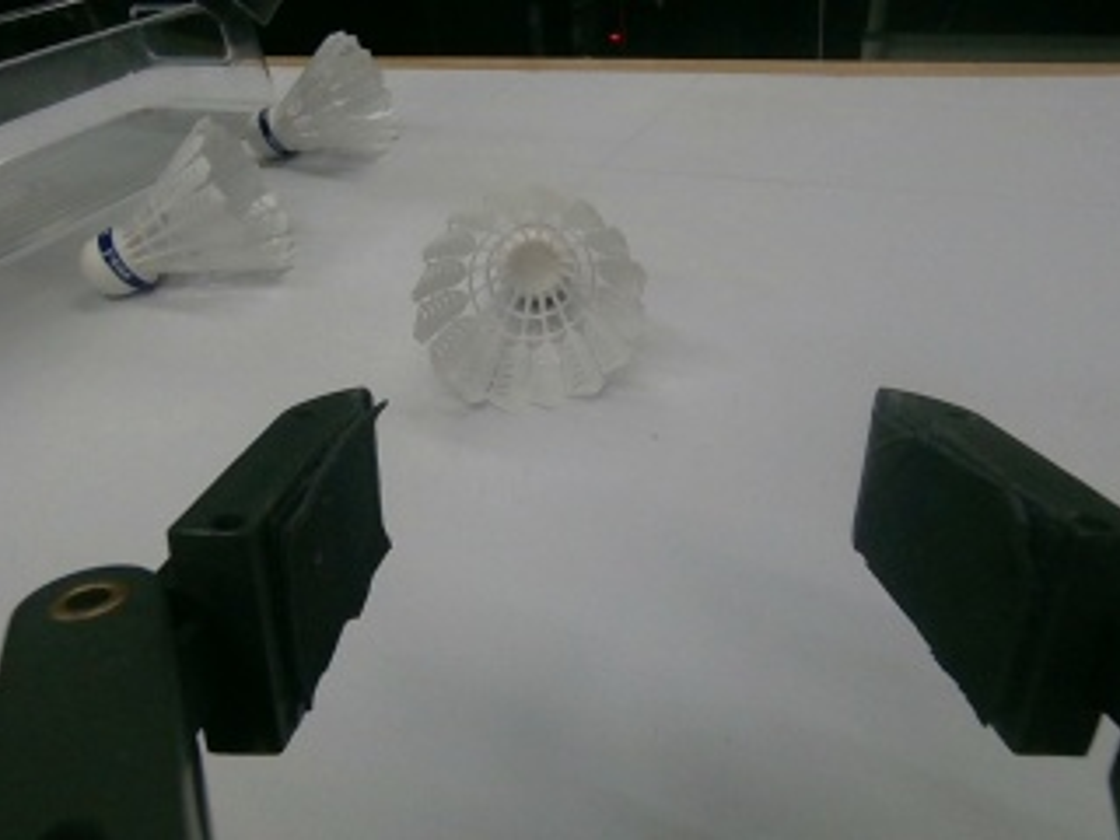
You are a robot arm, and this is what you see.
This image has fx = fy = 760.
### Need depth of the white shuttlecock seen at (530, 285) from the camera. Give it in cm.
22.4 centimetres

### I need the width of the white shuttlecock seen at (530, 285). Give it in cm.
6.3 centimetres

